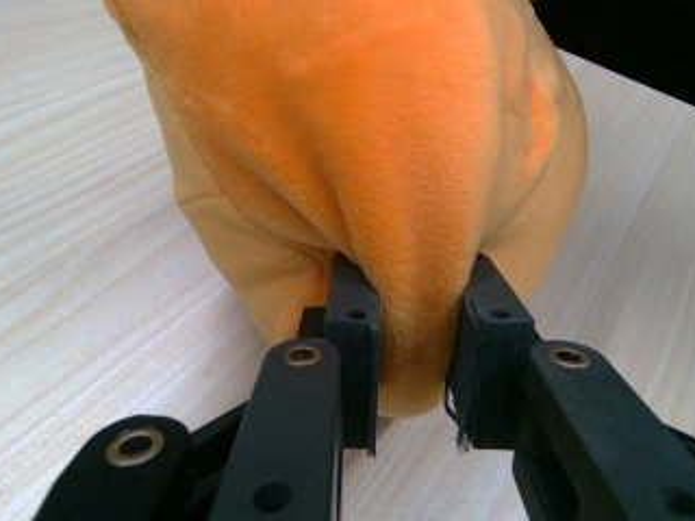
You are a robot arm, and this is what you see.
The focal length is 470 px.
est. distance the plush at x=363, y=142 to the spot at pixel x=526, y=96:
3.5 cm
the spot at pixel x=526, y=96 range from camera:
8.7 cm
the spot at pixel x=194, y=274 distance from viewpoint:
17.9 cm
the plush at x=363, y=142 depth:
7.7 cm
